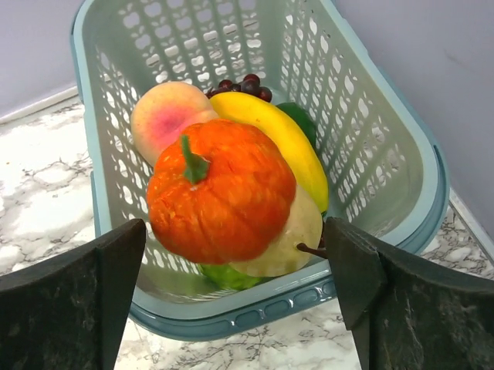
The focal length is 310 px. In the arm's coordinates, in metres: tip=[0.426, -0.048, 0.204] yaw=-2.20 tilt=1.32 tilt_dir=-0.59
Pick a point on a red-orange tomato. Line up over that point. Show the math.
Red-orange tomato: at (224, 189)
Going straight down, the gripper lands at: (238, 230)
Offset right in the picture ≈ -0.006 m
Offset up in the picture ≈ 0.020 m
Picture right, in the arm's axes = (cos(yaw), sin(yaw)) = (cos(-2.20), sin(-2.20)) = (-0.589, -0.808)
Picture up, in the arm's axes = (-sin(yaw), cos(yaw)) = (0.808, -0.589)
Move = offset right · picture right + offset up · picture up = -0.006 · (-0.589, -0.808) + 0.020 · (0.808, -0.589) = (0.020, -0.007) m
Goal = tip + move = (0.426, -0.048) + (0.020, -0.007) = (0.446, -0.055) m
Distance to move = √(0.020² + (-0.007)²) = 0.021 m
Lined up before moving (within 0.02 m)? 0.021 ≥ 0.02, so no
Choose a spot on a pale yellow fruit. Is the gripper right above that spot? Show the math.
Pale yellow fruit: at (299, 231)
Going straight down, the gripper lands at: (238, 230)
Offset right in the picture ≈ 0.033 m
Offset up in the picture ≈ 0.008 m
Picture right, in the arm's axes = (cos(yaw), sin(yaw)) = (cos(-2.20), sin(-2.20)) = (-0.589, -0.808)
Picture up, in the arm's axes = (-sin(yaw), cos(yaw)) = (0.808, -0.589)
Move = offset right · picture right + offset up · picture up = 0.033 · (-0.589, -0.808) + 0.008 · (0.808, -0.589) = (-0.013, -0.031) m
Goal = tip + move = (0.426, -0.048) + (-0.013, -0.031) = (0.413, -0.079) m
Distance to move = √((-0.013)² + (-0.031)²) = 0.034 m
Lined up (within 0.02 m)? 0.034 ≥ 0.02, so no
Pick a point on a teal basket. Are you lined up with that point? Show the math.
Teal basket: at (386, 131)
Going straight down, the gripper lands at: (238, 230)
Offset right in the picture ≈ 0.093 m
Offset up in the picture ≈ 0.066 m
Picture right, in the arm's axes = (cos(yaw), sin(yaw)) = (cos(-2.20), sin(-2.20)) = (-0.589, -0.808)
Picture up, in the arm's axes = (-sin(yaw), cos(yaw)) = (0.808, -0.589)
Move = offset right · picture right + offset up · picture up = 0.093 · (-0.589, -0.808) + 0.066 · (0.808, -0.589) = (-0.001, -0.114) m
Goal = tip + move = (0.426, -0.048) + (-0.001, -0.114) = (0.425, -0.162) m
Distance to move = √((-0.001)² + (-0.114)²) = 0.114 m
Lined up (within 0.02 m)? 0.114 ≥ 0.02, so no
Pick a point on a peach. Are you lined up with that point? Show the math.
Peach: at (166, 116)
Going straight down, the gripper lands at: (238, 230)
Offset right in the picture ≈ -0.062 m
Offset up in the picture ≈ 0.106 m
Picture right, in the arm's axes = (cos(yaw), sin(yaw)) = (cos(-2.20), sin(-2.20)) = (-0.589, -0.808)
Picture up, in the arm's axes = (-sin(yaw), cos(yaw)) = (0.808, -0.589)
Move = offset right · picture right + offset up · picture up = -0.062 · (-0.589, -0.808) + 0.106 · (0.808, -0.589) = (0.122, -0.012) m
Goal = tip + move = (0.426, -0.048) + (0.122, -0.012) = (0.548, -0.060) m
Distance to move = √(0.122² + (-0.012)²) = 0.123 m
Lined up (within 0.02 m)? 0.123 ≥ 0.02, so no
